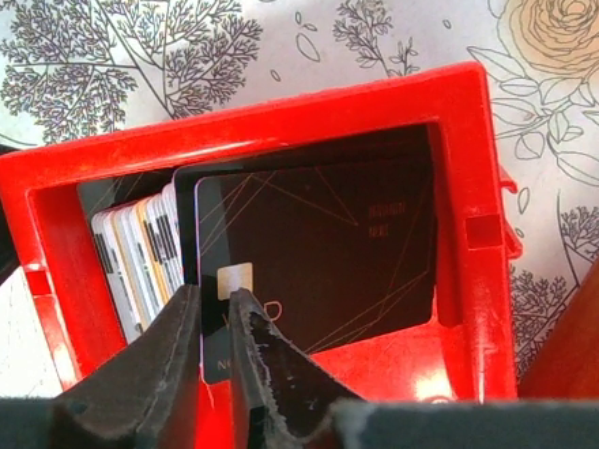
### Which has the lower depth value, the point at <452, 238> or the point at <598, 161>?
The point at <452, 238>.

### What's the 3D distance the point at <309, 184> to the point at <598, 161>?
Approximately 11 centimeters.

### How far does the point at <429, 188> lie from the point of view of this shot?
Approximately 15 centimeters.

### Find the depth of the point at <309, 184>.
Approximately 15 centimeters.

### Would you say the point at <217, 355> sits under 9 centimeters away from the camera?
No.

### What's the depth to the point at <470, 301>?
Approximately 15 centimeters.

